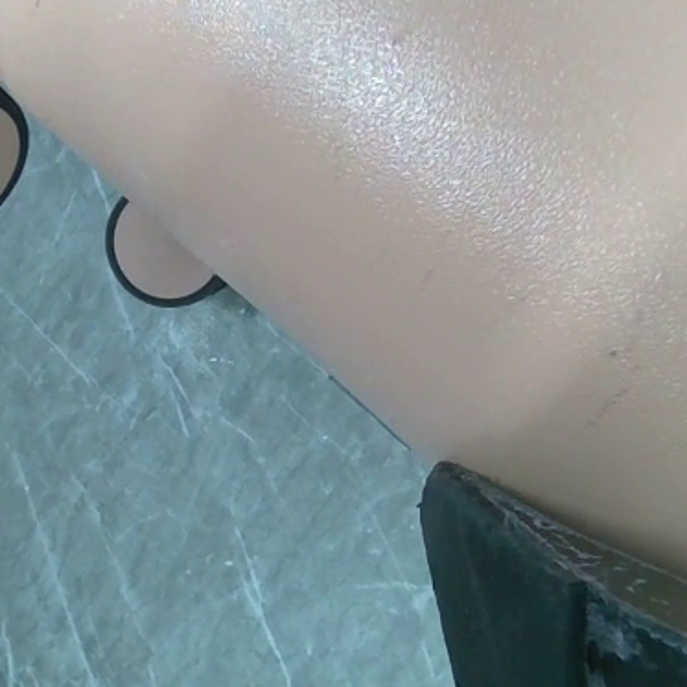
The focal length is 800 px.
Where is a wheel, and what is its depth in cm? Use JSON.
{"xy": [161, 273], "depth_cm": 36.5}
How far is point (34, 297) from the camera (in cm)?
41.6
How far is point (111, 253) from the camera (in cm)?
36.9
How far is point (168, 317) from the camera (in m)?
0.39
